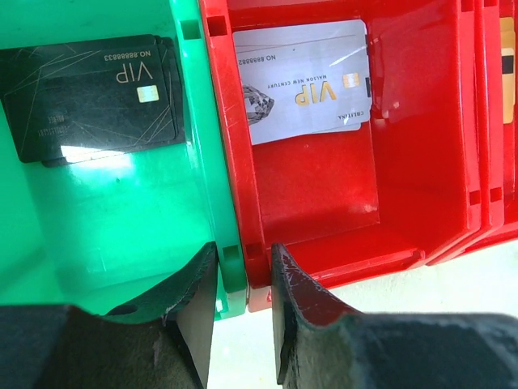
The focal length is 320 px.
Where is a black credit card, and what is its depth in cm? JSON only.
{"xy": [83, 99], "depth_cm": 17.2}
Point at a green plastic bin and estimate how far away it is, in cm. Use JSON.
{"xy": [94, 231], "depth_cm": 19.2}
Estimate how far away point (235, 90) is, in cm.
12.4
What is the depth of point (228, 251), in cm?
13.3
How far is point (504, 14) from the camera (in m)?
0.199
